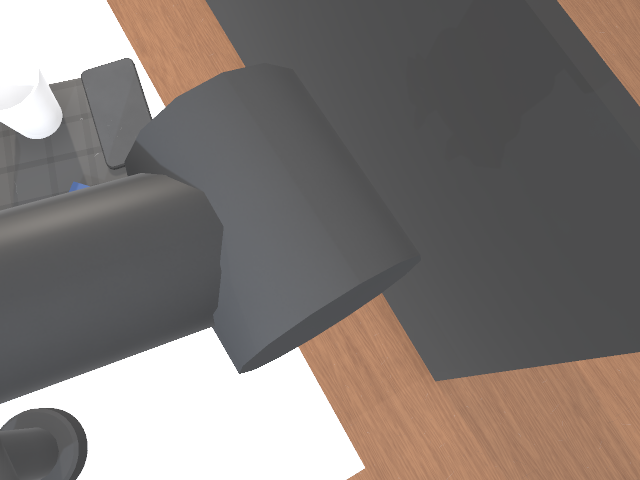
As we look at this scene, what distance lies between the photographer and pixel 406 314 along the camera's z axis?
4.187 feet

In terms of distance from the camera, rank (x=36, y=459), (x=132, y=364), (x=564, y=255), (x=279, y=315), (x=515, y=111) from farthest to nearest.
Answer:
(x=132, y=364)
(x=36, y=459)
(x=564, y=255)
(x=515, y=111)
(x=279, y=315)

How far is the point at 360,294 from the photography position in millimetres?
194

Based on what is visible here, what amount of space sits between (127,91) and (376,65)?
13.09 inches

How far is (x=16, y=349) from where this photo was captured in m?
0.16

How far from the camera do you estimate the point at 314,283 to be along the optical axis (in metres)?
0.17

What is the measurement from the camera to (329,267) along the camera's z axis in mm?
170

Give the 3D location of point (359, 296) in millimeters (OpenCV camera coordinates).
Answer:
(13, 19, 197)

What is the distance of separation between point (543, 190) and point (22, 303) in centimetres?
46.4

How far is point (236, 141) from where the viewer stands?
7.07 inches

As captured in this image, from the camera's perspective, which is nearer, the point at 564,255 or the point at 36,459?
the point at 564,255

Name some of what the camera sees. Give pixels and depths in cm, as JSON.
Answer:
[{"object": "cup", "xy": [17, 86], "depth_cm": 75.6}]

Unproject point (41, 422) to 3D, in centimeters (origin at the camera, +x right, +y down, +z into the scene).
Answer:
(-30.8, 20.2, 64.8)

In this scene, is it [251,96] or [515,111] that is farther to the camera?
[515,111]

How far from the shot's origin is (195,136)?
0.592ft

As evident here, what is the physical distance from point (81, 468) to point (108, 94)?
0.47m

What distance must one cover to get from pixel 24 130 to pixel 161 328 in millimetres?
667

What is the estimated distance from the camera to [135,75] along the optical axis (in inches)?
31.13
